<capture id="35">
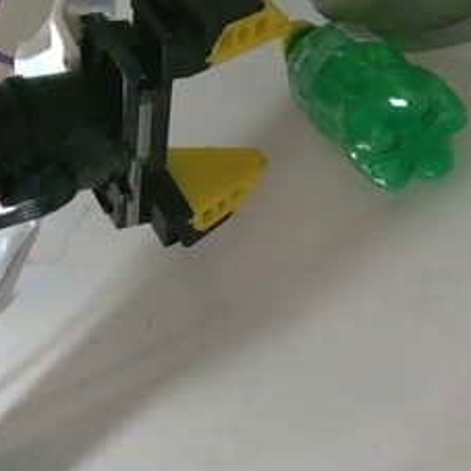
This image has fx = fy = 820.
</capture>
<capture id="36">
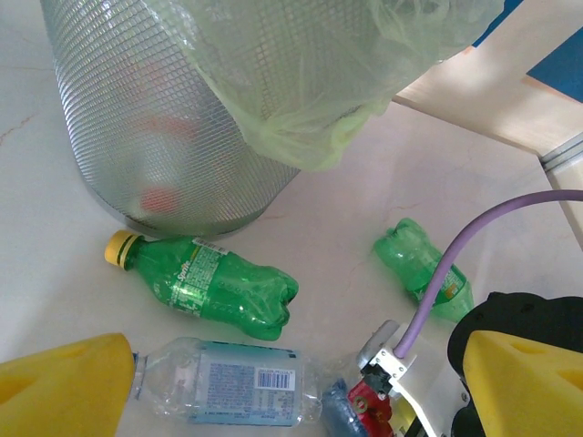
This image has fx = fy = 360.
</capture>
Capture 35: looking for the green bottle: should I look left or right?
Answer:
right
